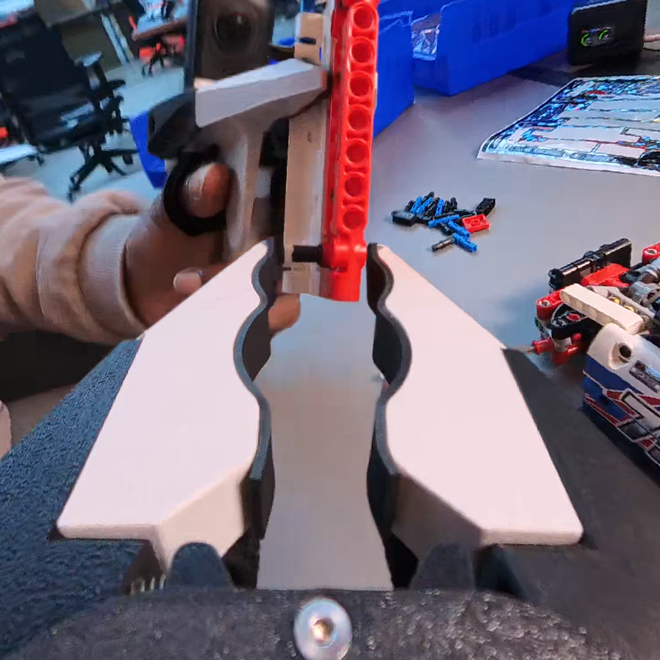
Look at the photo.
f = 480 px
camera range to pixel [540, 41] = 577 millimetres.
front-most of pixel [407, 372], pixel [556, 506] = Pixel [556, 506].
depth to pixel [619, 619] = 57 millimetres.
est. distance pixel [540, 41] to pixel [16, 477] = 707 millimetres.
